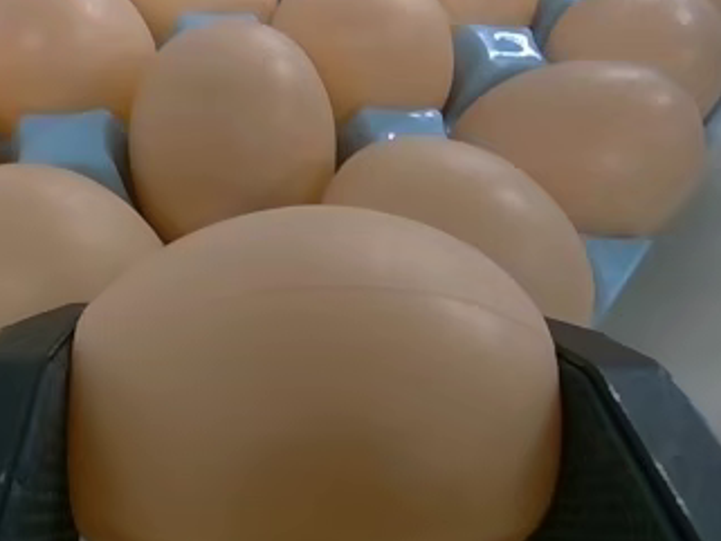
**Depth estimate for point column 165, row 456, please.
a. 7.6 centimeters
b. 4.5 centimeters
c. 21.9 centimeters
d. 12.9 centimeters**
a. 7.6 centimeters

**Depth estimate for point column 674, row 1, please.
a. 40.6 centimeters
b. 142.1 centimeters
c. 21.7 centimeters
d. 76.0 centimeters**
c. 21.7 centimeters

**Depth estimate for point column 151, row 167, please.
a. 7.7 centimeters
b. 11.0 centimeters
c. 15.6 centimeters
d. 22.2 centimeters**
c. 15.6 centimeters

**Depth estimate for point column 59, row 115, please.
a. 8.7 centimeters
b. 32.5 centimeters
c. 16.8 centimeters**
c. 16.8 centimeters

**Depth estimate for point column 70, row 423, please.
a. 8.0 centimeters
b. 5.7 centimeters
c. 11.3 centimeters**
a. 8.0 centimeters

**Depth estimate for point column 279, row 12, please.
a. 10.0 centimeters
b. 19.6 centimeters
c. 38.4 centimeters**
b. 19.6 centimeters

